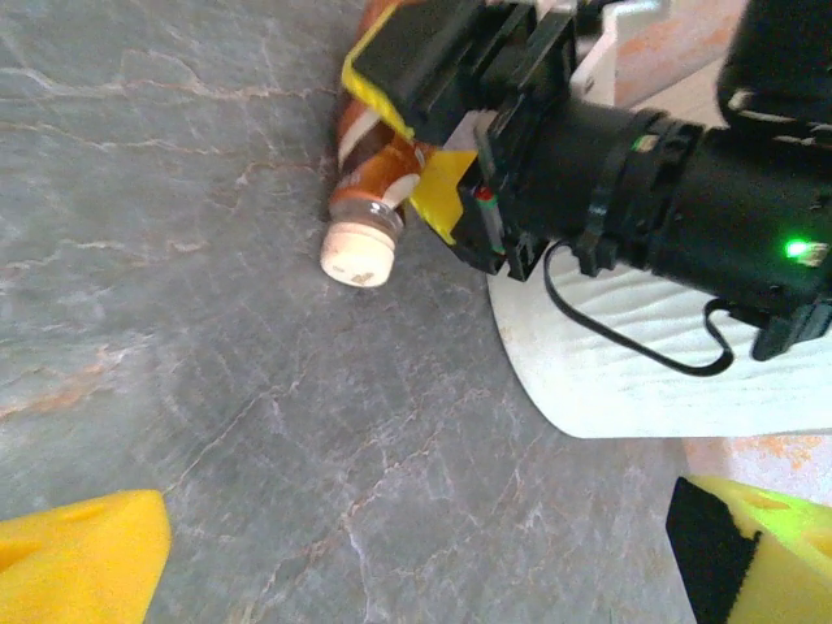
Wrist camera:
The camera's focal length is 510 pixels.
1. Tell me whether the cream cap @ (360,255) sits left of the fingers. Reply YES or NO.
YES.
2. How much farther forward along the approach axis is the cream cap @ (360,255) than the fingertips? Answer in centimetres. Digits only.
14.7
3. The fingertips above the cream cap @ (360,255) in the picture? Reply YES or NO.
NO.
